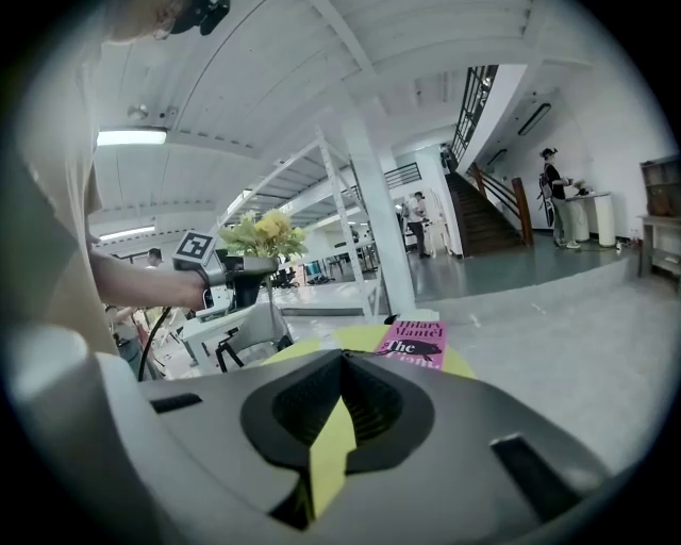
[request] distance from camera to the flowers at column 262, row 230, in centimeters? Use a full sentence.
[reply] From where the picture was taken, the flowers at column 262, row 230 is about 32.2 centimeters away.
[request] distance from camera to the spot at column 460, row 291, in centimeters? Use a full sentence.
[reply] From where the picture was taken, the spot at column 460, row 291 is about 152.7 centimeters away.
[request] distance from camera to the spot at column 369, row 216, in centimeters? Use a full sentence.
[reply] From where the picture was taken, the spot at column 369, row 216 is about 144.1 centimeters away.
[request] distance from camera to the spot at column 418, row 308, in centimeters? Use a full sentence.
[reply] From where the picture was taken, the spot at column 418, row 308 is about 153.2 centimeters away.
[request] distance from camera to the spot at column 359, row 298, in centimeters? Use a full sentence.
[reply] From where the picture was taken, the spot at column 359, row 298 is about 123.0 centimeters away.
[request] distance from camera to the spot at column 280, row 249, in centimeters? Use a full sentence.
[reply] From where the picture was taken, the spot at column 280, row 249 is about 36.0 centimeters away.
